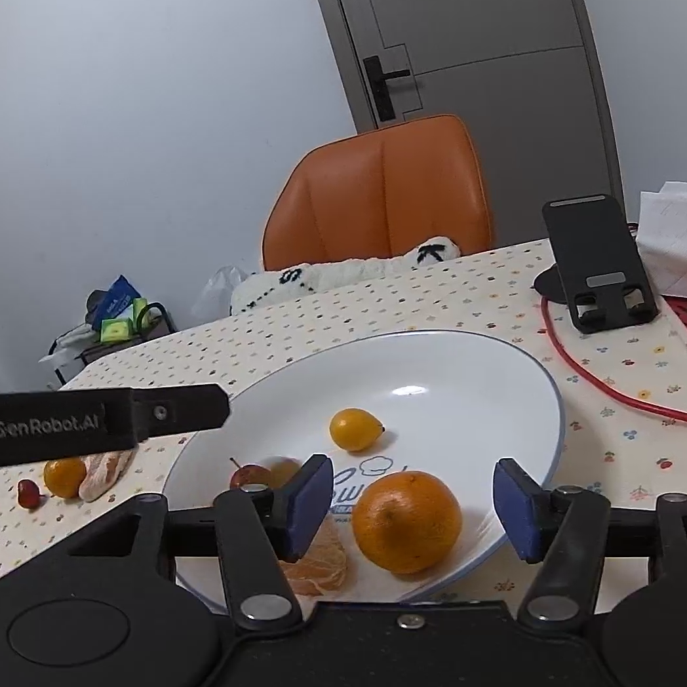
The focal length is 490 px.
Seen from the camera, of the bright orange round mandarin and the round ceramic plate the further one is the round ceramic plate.
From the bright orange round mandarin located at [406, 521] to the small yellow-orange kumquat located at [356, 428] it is 0.097 meters.
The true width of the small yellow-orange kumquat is 0.026 meters.
